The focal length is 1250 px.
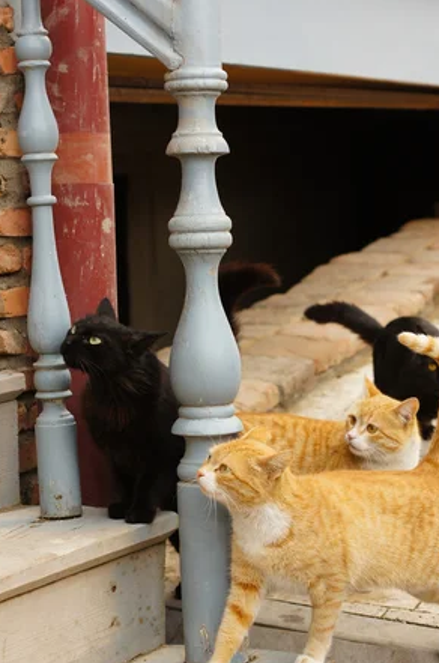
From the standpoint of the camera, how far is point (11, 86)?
9.88 feet

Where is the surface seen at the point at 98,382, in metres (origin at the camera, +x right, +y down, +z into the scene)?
(-0.28, 0.12, 2.95)

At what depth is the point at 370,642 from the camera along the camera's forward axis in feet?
9.73

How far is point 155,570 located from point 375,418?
0.83 meters

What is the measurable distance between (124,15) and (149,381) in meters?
0.85

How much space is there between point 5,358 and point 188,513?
0.65 m

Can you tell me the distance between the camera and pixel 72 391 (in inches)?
124

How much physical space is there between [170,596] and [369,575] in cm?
69

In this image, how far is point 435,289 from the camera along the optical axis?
6.15 metres

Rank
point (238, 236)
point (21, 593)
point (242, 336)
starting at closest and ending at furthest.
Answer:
point (21, 593), point (242, 336), point (238, 236)

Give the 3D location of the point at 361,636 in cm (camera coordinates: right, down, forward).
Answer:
(34, 73, 299)

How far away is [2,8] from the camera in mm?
2992

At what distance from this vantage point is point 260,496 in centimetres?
266

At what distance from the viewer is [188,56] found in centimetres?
272

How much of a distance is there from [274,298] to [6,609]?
3.84 meters

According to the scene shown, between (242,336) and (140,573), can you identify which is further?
(242,336)

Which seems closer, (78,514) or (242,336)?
(78,514)

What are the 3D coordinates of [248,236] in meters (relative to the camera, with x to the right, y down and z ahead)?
(0.20, -0.65, 8.60)

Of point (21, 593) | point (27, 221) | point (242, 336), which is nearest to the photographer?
point (21, 593)

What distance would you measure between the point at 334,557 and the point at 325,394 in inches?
93.1

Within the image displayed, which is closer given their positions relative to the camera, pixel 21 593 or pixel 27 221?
pixel 21 593

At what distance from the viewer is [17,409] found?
3.08 m

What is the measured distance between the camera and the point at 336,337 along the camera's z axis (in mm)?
5501
